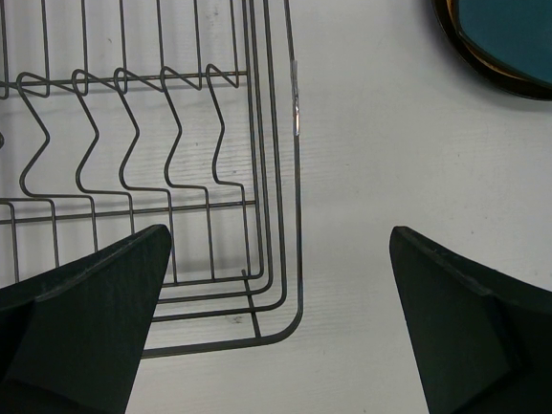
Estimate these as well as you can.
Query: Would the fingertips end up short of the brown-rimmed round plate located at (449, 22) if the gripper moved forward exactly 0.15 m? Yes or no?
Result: Yes.
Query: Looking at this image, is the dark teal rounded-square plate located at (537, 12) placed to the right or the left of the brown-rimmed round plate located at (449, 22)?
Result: Right.
